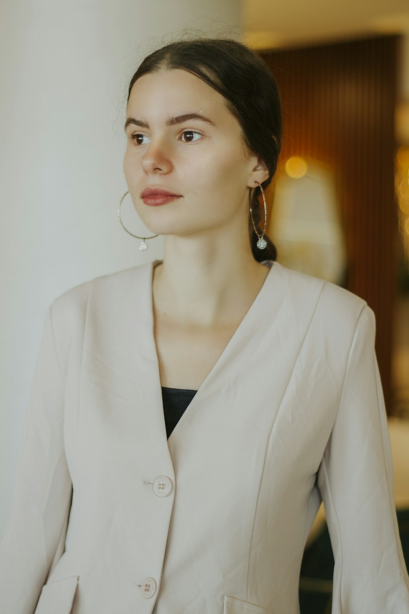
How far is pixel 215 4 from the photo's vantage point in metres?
1.97

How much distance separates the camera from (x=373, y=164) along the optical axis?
591 centimetres

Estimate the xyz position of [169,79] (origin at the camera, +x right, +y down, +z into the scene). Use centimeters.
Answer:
(-7, -46, 137)

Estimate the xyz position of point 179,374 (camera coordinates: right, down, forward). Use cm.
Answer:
(-5, 14, 143)

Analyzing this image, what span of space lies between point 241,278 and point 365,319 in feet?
0.93

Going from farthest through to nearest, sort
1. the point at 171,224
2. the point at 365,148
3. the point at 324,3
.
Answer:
1. the point at 365,148
2. the point at 324,3
3. the point at 171,224

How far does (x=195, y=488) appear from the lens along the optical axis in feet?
4.27

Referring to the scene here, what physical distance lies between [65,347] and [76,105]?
0.71 m

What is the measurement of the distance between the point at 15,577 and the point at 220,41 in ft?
3.94

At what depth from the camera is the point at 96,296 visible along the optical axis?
153cm

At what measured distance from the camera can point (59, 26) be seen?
1768 millimetres

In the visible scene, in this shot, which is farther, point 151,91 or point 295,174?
point 295,174

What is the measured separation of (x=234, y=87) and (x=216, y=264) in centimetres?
37

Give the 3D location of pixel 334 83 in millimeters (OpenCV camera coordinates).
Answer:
(1164, -1993, 6003)

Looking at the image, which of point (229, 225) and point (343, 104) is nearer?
point (229, 225)

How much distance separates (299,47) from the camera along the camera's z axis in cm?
607

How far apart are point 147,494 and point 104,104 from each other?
1048mm

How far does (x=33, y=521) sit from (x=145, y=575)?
30 cm

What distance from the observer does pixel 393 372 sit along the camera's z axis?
238 inches

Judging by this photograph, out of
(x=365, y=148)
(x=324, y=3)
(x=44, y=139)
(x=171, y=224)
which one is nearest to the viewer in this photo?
(x=171, y=224)

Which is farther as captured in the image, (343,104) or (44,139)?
(343,104)

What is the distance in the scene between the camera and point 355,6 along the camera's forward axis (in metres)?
5.01

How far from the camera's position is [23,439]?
4.81ft
